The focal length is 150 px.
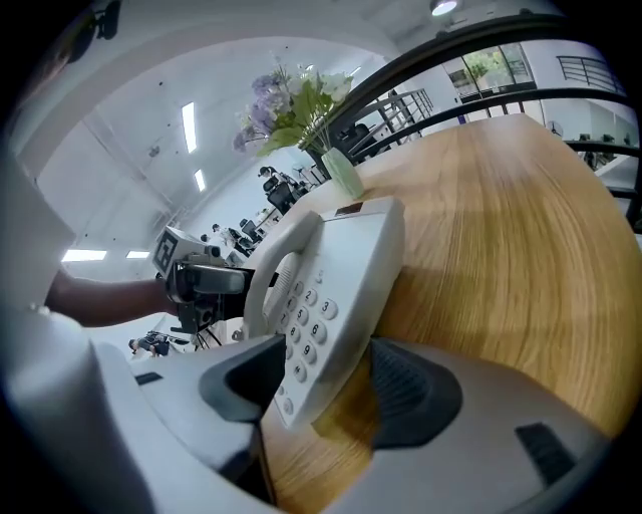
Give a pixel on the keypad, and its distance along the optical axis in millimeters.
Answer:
(307,330), 118 millimeters

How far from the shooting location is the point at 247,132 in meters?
0.222

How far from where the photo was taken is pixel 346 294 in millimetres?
102

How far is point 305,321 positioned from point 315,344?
0.025 m

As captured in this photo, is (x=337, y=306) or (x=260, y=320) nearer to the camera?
(x=337, y=306)

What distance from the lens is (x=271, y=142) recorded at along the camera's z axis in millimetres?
241

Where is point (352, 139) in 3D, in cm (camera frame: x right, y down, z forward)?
(36.4, -152.9, 159.6)

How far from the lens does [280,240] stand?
178 millimetres

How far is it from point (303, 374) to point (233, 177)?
5.849 metres

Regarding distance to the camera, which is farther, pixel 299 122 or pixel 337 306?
pixel 299 122

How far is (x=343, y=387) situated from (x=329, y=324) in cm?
6.3

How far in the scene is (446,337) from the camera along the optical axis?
8.3cm

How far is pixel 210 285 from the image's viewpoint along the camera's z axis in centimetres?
14.7

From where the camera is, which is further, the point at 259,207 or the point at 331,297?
the point at 259,207

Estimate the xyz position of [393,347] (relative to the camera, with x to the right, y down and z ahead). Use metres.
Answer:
(0.037, 0.046, 0.069)

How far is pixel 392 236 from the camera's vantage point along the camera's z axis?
0.345ft

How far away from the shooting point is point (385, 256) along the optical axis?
0.340 feet

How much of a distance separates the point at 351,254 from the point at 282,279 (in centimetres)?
10.5
